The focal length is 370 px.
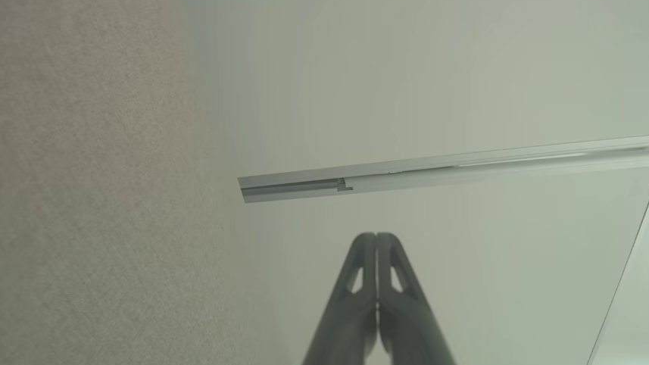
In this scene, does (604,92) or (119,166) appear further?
(604,92)

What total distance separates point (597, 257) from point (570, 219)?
0.14 m

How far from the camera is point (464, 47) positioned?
43.0 cm

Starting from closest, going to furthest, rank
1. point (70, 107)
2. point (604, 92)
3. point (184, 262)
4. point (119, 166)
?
point (70, 107)
point (119, 166)
point (184, 262)
point (604, 92)

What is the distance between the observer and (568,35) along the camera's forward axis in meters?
0.41

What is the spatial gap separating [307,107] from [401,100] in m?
0.12

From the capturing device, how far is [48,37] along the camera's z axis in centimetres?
21.0

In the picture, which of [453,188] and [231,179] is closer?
[231,179]

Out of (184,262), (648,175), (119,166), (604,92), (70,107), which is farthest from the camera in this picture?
(648,175)

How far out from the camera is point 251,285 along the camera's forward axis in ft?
1.57

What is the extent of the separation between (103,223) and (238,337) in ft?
0.75

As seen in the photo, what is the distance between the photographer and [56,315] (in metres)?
0.19

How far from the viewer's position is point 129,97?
273 millimetres

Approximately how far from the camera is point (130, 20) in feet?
0.95

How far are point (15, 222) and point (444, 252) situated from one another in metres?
0.55

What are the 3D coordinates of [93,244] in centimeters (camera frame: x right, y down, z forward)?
(-12.4, 3.4, 21.5)

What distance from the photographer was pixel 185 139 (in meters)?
0.35

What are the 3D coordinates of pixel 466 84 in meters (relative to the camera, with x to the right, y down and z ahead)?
(0.175, -0.122, 0.448)

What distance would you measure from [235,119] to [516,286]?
55.3 centimetres

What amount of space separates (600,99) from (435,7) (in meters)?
0.25

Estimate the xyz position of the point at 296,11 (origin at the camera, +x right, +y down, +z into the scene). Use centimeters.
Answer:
(-3.0, -19.8, 45.7)

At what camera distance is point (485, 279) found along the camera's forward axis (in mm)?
625

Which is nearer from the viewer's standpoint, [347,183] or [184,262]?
[184,262]
